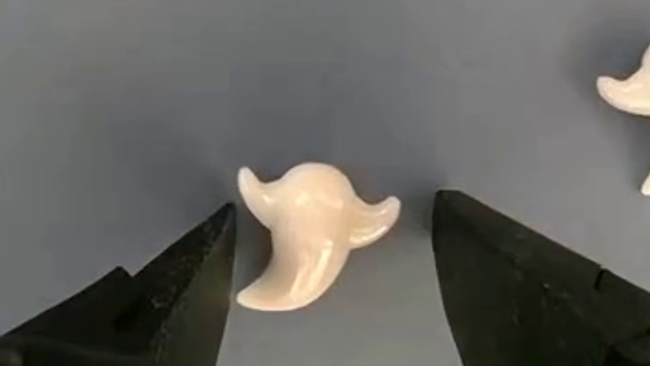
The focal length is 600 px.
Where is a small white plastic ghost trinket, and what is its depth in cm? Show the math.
Pixel: (309, 228)
Endpoints: (317, 297), (319, 162)
Span in pixels = √((319 - 317)² + (297 - 162)²) = 135 px
Physical span ≈ 2.5 cm
Depth = focal length × physical span / span in pixels = 600 × 2.5 / 135 = 11.1 cm
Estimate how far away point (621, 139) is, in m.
0.11
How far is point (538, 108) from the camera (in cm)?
10.3
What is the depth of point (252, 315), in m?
0.12
